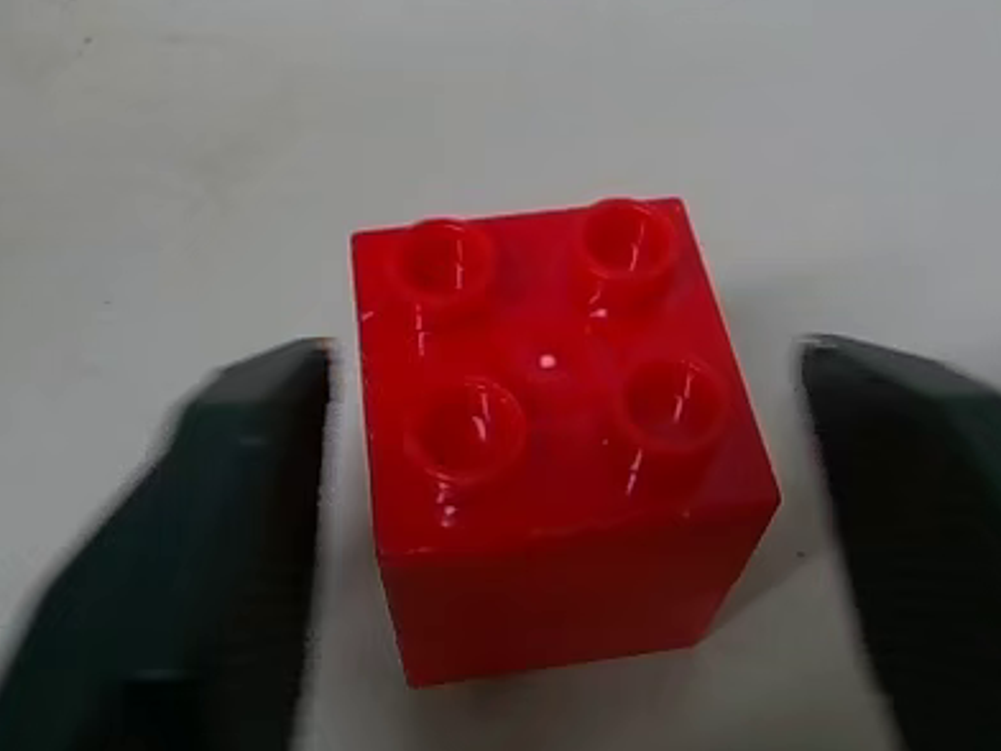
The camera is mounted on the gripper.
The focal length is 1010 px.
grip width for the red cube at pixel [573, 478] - 35 mm
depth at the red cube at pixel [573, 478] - 85 mm
